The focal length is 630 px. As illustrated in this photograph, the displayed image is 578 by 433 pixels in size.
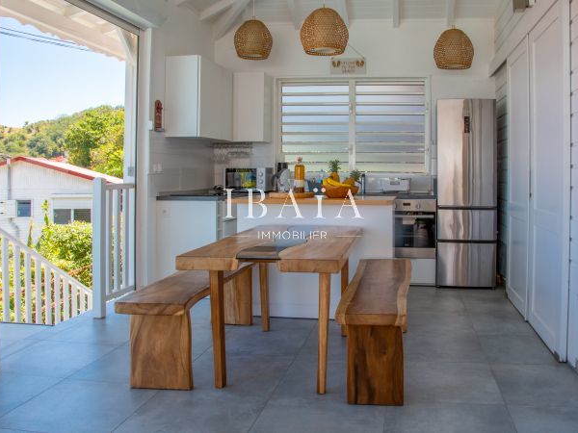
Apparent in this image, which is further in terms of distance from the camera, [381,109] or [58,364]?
[381,109]

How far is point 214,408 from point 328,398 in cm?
56

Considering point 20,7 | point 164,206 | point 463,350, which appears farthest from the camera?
point 164,206

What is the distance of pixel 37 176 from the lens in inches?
209

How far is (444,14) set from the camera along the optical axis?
6.61 metres

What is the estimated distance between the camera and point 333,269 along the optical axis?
308 centimetres

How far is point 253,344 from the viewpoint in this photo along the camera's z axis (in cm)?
408

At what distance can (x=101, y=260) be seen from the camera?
4.79 metres

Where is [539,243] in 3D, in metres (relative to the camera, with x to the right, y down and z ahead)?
(1.71, 0.19, 4.29)

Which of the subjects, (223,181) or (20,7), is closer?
(20,7)

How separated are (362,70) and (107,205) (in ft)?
10.8

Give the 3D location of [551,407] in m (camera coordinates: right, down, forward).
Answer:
(1.25, 0.91, 2.98)

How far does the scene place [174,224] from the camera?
5.64 meters

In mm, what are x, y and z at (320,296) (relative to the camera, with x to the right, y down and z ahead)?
(159, 409, 3195)

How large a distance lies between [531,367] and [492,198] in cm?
271

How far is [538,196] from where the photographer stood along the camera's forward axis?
4367mm

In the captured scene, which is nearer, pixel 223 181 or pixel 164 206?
pixel 164 206

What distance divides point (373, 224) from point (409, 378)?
1.56 m

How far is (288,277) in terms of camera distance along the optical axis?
4.83 meters

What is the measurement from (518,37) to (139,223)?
3556mm

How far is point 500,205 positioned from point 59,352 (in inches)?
176

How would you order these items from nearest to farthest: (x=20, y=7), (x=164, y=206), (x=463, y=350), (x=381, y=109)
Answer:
1. (x=463, y=350)
2. (x=20, y=7)
3. (x=164, y=206)
4. (x=381, y=109)

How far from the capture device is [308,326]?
179 inches
